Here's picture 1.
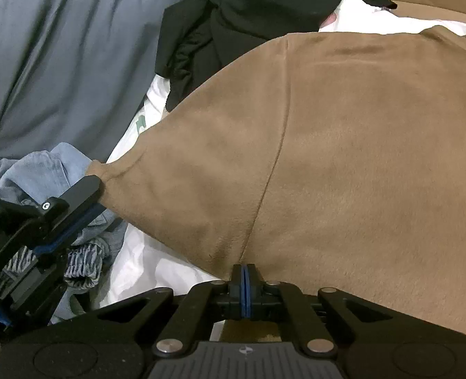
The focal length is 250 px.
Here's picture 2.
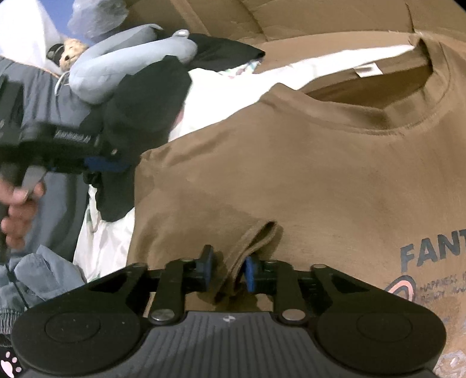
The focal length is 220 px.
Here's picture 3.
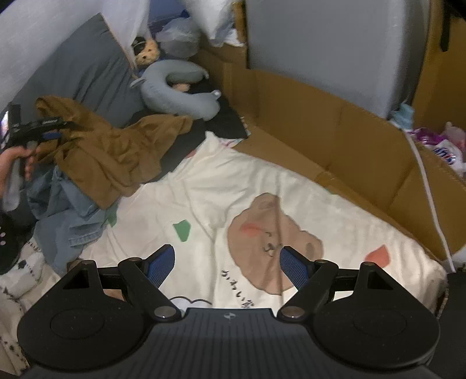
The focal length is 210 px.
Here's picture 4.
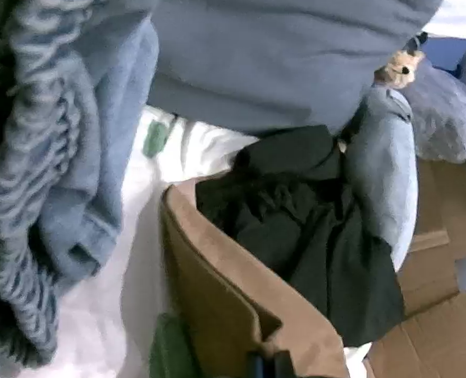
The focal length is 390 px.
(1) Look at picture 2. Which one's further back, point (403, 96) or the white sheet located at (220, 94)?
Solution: the white sheet located at (220, 94)
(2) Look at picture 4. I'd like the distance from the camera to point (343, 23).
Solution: 365 mm
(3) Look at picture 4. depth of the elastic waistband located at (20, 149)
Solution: 68 mm
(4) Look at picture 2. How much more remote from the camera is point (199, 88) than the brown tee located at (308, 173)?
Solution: 123 mm
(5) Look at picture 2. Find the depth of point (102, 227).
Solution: 336 mm
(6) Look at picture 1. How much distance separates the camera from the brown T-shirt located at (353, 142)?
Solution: 167 mm
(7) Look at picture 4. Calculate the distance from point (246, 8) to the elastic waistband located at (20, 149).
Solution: 288 mm
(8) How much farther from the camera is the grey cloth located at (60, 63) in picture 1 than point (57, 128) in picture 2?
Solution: 164 mm
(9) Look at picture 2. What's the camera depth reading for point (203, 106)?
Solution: 277 mm
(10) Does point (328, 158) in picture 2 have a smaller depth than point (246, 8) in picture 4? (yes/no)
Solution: yes
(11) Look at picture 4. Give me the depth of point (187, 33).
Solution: 299 mm
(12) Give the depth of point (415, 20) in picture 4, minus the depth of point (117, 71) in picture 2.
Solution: 120 mm
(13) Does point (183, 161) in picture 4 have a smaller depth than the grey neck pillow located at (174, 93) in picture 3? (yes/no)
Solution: yes
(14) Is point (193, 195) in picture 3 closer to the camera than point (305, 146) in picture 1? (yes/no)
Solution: no
